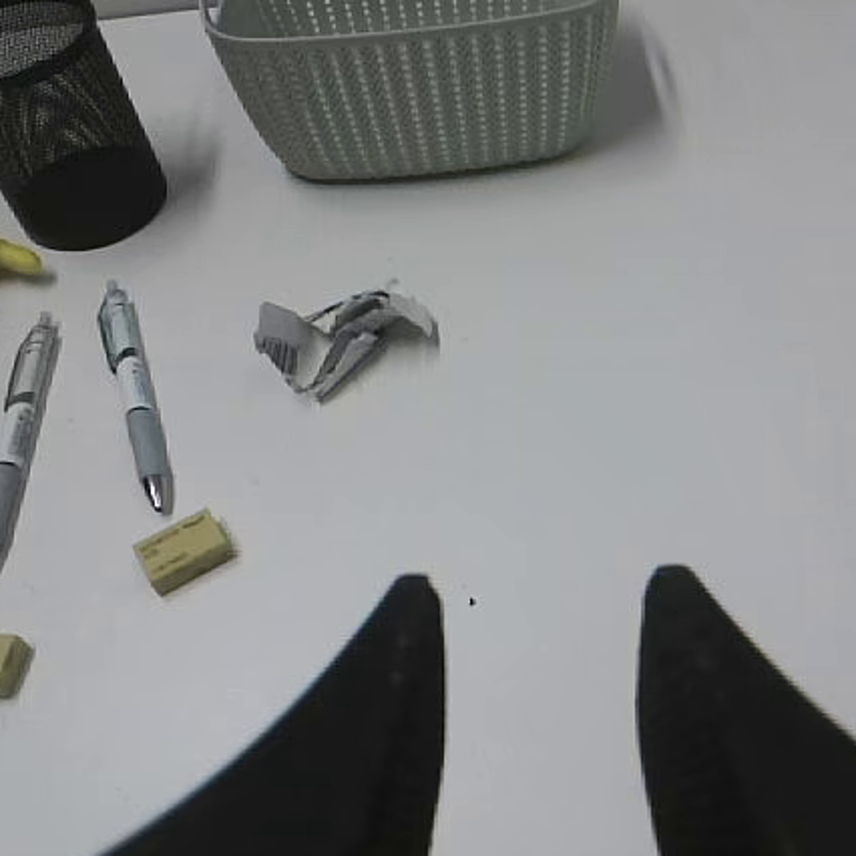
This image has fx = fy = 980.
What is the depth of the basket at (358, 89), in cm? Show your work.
Real span ≈ 17.5 cm
Edge pixels: (236, 90), (597, 90)
Span in the image = 597 - 236 = 361 px
Depth = focal length * real span / span in the image = 980 * 17.5 / 361 = 47.5 cm
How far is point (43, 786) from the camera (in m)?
0.339
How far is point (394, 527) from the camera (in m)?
0.393
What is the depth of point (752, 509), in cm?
39.1
